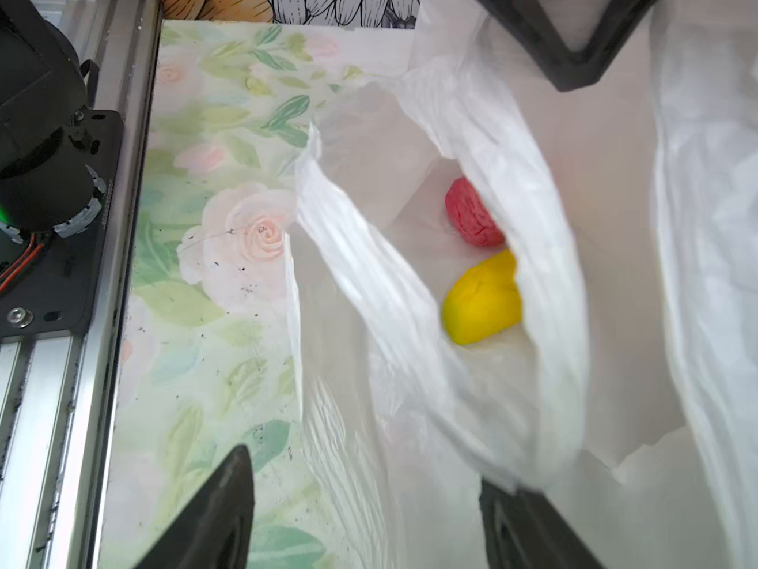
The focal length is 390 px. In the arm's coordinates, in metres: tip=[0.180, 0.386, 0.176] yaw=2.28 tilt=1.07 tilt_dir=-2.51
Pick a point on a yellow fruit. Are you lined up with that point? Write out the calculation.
Yellow fruit: pixel (483, 302)
Going straight down, the gripper lands at: (323, 500)
Error right in the picture ≈ 0.108 m
Error up in the picture ≈ 0.112 m
Picture right, in the arm's axes = (cos(yaw), sin(yaw)) = (cos(2.28), sin(2.28)) = (-0.651, 0.759)
Picture up, in the arm's axes = (-sin(yaw), cos(yaw)) = (-0.759, -0.651)
Move = error right × picture right + error up × picture up = 0.108 × (-0.651, 0.759) + 0.112 × (-0.759, -0.651) = (-0.155, 0.009) m
Target = tip + move = (0.180, 0.386) + (-0.155, 0.009) = (0.025, 0.395) m
Length of the move = √((-0.155)² + 0.009²) = 0.155 m
Lined up (within 0.02 m)? 0.155 ≥ 0.02, so no
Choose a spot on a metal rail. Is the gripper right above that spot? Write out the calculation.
Metal rail: pixel (22, 356)
Going straight down, the gripper lands at: (323, 500)
Error right in the picture ≈ -0.199 m
Error up in the picture ≈ 0.075 m
Picture right, in the arm's axes = (cos(yaw), sin(yaw)) = (cos(2.28), sin(2.28)) = (-0.651, 0.759)
Picture up, in the arm's axes = (-sin(yaw), cos(yaw)) = (-0.759, -0.651)
Move = error right × picture right + error up × picture up = -0.199 × (-0.651, 0.759) + 0.075 × (-0.759, -0.651) = (0.073, -0.200) m
Target = tip + move = (0.180, 0.386) + (0.073, -0.200) = (0.253, 0.186) m
Length of the move = √(0.073² + (-0.200)²) = 0.213 m
Lined up (within 0.02 m)? 0.213 ≥ 0.02, so no
